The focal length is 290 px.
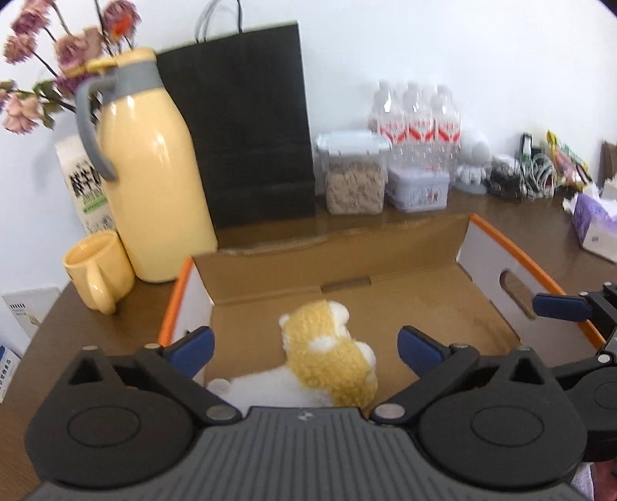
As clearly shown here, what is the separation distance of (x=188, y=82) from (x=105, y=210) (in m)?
0.254

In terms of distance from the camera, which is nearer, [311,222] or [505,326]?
[505,326]

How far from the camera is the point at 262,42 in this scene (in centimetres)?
33.8

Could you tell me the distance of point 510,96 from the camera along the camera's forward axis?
19.24 inches

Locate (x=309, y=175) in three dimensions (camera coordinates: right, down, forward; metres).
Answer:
(0.004, -0.133, 0.459)

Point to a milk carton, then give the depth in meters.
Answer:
(85,185), 0.357 meters

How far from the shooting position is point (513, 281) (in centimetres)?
24.4

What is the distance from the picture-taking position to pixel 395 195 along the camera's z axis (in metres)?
0.487

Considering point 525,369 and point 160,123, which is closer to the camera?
point 525,369

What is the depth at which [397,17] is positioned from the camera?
401 mm

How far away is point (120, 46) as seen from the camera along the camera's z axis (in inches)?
10.55

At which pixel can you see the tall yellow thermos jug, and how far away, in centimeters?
[154,169], 30.0 centimeters

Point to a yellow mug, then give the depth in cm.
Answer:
(98, 271), 28.7 cm

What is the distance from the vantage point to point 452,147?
0.507m

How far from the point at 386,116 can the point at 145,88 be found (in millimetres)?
416

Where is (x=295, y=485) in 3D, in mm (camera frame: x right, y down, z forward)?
(-2, 40, 39)

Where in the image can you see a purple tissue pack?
(594, 227)

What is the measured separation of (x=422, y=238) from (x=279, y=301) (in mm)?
179

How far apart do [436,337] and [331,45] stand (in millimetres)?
516

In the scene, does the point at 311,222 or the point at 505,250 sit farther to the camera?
the point at 311,222

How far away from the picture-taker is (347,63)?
456 millimetres
